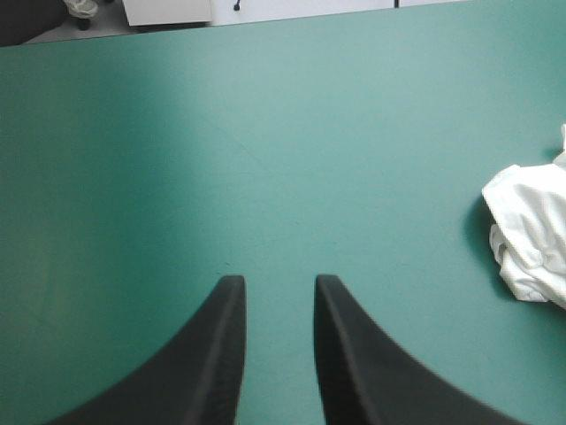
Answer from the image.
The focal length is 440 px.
(1) How much distance separates the camera from the T-shirt seen at <531, 230>? Tell me briefly.
Solution: About 43.5cm from the camera.
(2) Is the target, the T-shirt seen at <531, 230>, left or right of where the fingers are? Tell me briefly.
Solution: Right, no doubt.
